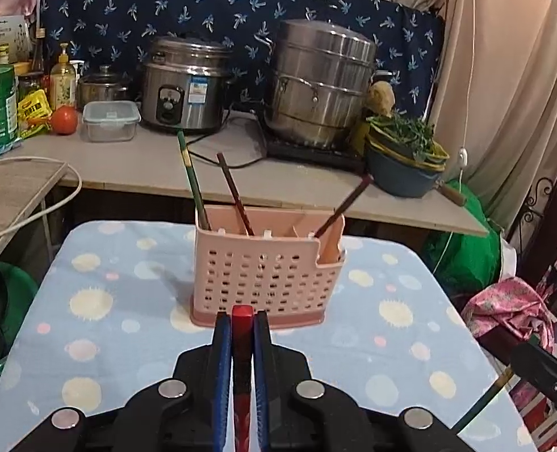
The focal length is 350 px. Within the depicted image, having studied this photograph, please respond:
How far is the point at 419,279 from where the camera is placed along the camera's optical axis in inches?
24.70

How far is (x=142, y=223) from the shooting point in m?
0.602

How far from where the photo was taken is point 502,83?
3.417 feet

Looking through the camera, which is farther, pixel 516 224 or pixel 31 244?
pixel 516 224

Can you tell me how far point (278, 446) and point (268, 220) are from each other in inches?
15.02

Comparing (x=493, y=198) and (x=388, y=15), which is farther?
(x=493, y=198)

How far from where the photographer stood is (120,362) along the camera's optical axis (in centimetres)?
35.3

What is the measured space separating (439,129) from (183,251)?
1.052m

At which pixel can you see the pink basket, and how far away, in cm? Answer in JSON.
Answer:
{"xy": [269, 277], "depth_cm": 40.8}

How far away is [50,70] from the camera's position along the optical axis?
825 millimetres

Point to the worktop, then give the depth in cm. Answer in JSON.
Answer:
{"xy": [105, 316], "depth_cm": 40.5}

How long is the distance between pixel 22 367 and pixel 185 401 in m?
0.377

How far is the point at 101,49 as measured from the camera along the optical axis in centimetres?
99.2

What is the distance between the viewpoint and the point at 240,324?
10.8 cm

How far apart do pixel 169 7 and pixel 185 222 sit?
759 mm

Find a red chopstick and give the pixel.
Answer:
[241,430]

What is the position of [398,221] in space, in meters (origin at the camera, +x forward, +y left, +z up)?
(0.786, -0.281, 0.011)

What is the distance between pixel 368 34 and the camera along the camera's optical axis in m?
1.087

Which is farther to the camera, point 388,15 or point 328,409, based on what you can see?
point 388,15

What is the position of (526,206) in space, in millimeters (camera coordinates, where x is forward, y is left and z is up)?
(1223, -1069, 85)
